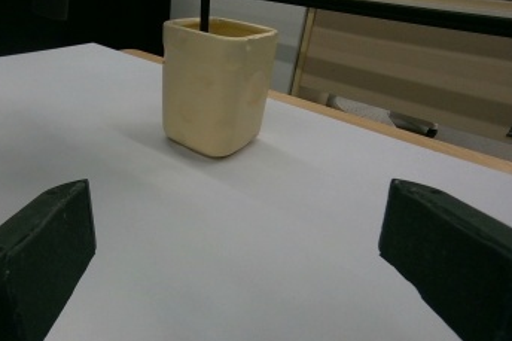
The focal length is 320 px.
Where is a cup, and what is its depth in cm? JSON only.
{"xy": [218, 84], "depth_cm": 25.9}
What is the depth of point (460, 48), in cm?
110.5
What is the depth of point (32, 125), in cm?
33.5
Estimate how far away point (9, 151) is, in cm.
29.0
